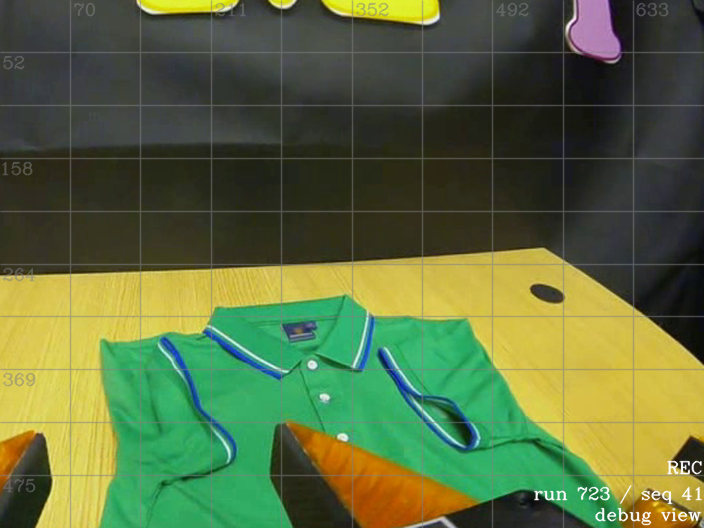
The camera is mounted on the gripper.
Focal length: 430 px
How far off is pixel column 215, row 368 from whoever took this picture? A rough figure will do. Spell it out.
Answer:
Thirty-four centimetres
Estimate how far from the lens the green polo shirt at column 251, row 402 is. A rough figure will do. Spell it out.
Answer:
Thirty-one centimetres
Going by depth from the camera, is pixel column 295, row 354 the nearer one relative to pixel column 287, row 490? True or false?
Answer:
False
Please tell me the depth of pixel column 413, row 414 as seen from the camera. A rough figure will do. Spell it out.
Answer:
Thirty-four centimetres
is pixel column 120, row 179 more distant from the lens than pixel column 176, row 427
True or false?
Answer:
True
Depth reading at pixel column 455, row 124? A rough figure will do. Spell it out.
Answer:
Fifty-one centimetres
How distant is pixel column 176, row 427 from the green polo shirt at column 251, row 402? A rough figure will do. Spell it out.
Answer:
Seven centimetres
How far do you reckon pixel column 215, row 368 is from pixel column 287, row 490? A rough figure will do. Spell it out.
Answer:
Twenty-four centimetres
